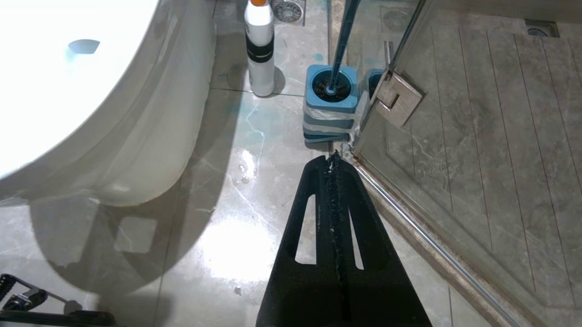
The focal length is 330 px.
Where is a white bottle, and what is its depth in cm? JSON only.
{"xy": [260, 21], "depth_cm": 61.4}
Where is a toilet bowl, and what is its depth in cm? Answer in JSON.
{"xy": [117, 101], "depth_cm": 36.5}
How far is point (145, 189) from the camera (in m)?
0.671
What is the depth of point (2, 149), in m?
0.317
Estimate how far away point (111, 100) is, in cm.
35.4
